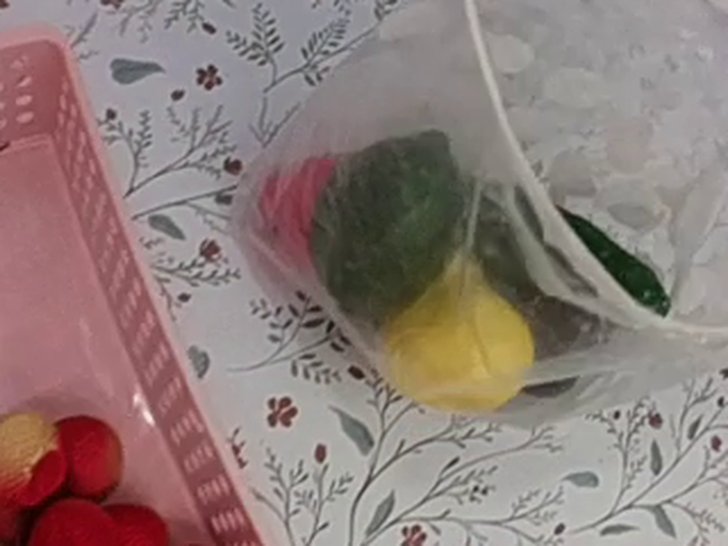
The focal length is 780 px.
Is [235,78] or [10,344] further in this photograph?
[235,78]

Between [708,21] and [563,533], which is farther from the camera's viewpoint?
[563,533]

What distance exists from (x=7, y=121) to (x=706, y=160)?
1.118 feet

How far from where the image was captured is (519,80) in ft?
1.031

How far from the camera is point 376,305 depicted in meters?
0.327

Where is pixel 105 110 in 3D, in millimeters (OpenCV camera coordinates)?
(-148, -89, 418)

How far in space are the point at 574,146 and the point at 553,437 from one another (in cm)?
18.8

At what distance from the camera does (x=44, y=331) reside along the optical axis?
36.4 cm

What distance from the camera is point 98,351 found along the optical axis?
370mm

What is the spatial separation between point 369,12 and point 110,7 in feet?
0.577

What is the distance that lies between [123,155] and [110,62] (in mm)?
62

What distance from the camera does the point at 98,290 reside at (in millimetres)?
380

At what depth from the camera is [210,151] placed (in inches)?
17.05

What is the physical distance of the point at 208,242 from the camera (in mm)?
415

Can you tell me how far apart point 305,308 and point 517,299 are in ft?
0.573

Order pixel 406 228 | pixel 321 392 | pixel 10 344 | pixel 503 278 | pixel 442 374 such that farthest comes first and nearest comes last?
pixel 321 392
pixel 10 344
pixel 442 374
pixel 406 228
pixel 503 278

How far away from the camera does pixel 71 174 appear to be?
37.6cm

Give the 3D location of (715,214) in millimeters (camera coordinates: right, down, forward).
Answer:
(155, -25, 318)

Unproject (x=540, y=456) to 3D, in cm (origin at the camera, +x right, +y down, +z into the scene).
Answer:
(10.1, 10.8, 43.8)

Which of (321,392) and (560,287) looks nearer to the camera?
(560,287)

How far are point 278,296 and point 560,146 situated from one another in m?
0.170

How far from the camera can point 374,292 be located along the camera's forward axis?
0.322 metres

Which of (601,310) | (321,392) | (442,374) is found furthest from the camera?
(321,392)
